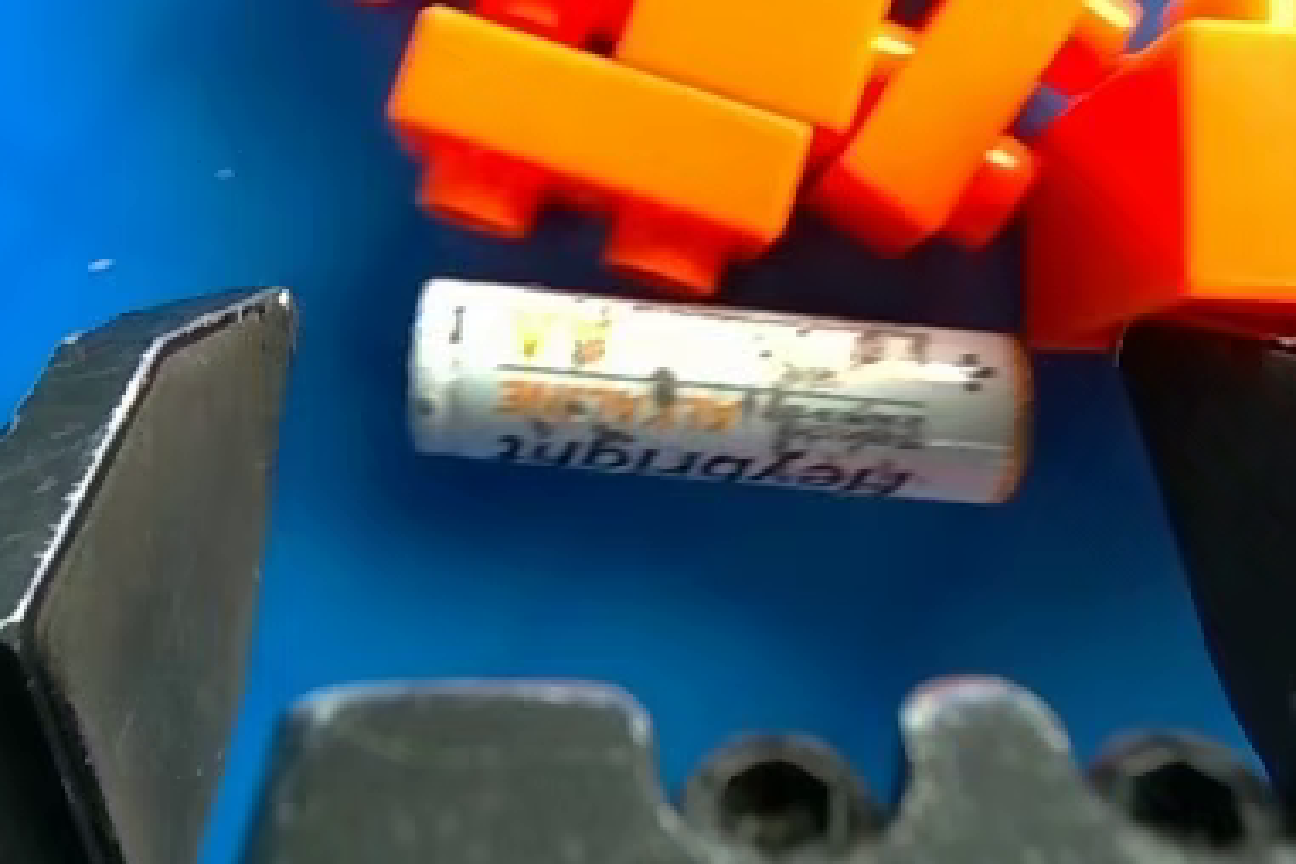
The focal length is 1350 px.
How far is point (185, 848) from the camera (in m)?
0.074
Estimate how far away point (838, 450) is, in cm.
10.0
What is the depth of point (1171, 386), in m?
0.096
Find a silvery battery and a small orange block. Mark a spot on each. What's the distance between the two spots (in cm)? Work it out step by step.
Silvery battery: pixel (532, 379), depth ≈ 9.7 cm
Small orange block: pixel (1233, 178), depth ≈ 8.6 cm
Offset across the image ≈ 4.8 cm
Depth offset = 9.7 - 8.6 = 1.1 cm
Total distance = √(offset across the image² + depth offset²) = √(4.8² + 1.1²) = 4.9 cm
